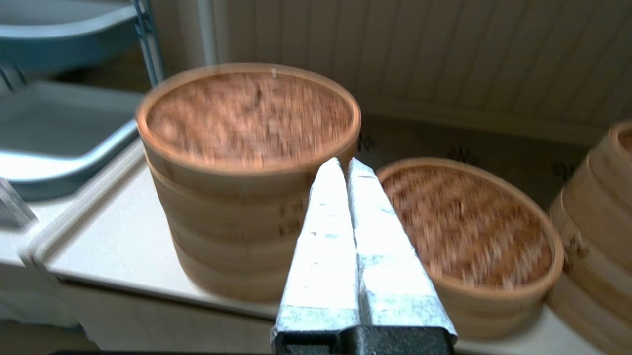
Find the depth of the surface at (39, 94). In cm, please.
Roughly 71.6 cm from the viewpoint.
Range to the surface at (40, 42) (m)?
About 0.493 m from the camera.
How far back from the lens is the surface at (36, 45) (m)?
The surface at (36, 45) sits about 0.491 m away.
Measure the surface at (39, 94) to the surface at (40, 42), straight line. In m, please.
Roughly 0.300 m in a straight line.
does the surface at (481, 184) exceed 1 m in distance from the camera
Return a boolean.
False
